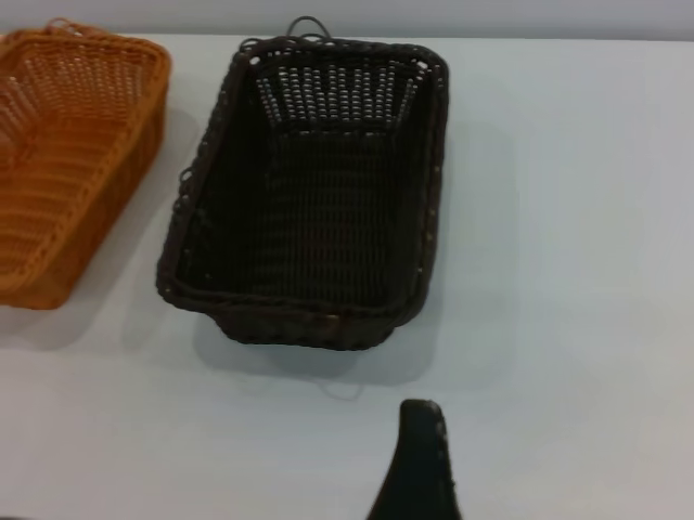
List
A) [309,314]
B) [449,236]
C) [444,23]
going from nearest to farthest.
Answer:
[309,314], [449,236], [444,23]

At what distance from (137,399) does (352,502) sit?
19.1 cm

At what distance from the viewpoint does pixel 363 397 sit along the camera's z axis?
20.03 inches

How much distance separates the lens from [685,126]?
25.05 inches

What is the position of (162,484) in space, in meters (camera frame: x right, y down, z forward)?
(-0.131, 0.160, 0.485)

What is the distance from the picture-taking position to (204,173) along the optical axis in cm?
52.9

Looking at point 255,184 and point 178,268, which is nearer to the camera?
point 178,268

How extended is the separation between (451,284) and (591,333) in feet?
0.380

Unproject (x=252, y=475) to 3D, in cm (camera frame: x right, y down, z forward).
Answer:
(-6.5, 15.2, 48.3)

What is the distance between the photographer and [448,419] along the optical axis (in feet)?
1.614

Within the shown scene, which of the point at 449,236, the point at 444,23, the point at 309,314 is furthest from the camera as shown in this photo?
the point at 444,23

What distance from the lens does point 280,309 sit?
0.449 meters

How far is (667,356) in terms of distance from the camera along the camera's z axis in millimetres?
504

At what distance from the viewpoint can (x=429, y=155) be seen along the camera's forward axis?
51.8 cm

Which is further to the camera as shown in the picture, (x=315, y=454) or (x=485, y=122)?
(x=485, y=122)

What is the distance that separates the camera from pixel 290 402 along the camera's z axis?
1.681ft

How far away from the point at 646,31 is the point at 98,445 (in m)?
0.695

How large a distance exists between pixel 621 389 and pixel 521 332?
8.3cm

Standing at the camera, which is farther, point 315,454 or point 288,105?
point 288,105

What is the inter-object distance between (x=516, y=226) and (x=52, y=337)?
414 millimetres

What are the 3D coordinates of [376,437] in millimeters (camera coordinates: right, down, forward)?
(26, 127, 490)

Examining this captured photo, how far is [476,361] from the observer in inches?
20.34

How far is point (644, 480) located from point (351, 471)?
7.90 inches
